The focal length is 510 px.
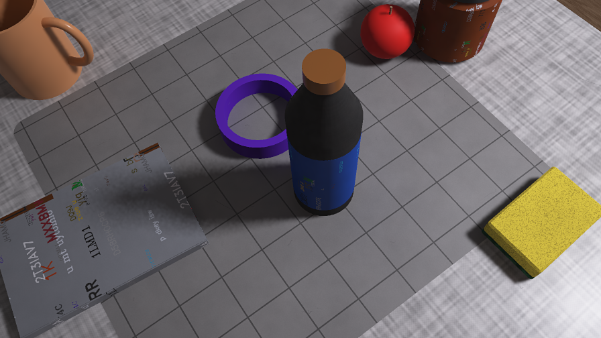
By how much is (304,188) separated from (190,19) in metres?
0.30

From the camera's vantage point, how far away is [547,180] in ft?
1.59

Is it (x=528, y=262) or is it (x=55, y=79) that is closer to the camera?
(x=528, y=262)

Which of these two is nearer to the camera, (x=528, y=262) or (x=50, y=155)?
(x=528, y=262)

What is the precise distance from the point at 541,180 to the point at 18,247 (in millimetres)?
507

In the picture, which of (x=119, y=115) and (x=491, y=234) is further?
(x=119, y=115)

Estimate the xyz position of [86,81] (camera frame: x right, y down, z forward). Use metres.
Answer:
(-0.250, -0.102, 0.592)

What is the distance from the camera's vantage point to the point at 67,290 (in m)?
0.47

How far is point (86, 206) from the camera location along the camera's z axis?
0.50m

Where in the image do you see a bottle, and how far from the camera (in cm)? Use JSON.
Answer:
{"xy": [324, 135], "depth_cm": 37.4}

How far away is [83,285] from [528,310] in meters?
0.41

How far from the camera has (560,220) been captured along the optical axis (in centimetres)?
46.5

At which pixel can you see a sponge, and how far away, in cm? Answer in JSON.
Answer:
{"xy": [542, 222], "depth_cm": 46.5}

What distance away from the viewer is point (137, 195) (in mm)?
508

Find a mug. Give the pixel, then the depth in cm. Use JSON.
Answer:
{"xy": [39, 49], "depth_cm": 52.7}

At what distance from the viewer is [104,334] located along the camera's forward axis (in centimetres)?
45.9

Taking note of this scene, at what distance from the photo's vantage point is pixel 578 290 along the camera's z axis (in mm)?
460

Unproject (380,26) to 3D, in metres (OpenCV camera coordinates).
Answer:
(0.086, -0.153, 0.545)

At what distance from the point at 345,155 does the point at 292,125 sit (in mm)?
51

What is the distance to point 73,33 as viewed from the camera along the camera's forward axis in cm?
52.2
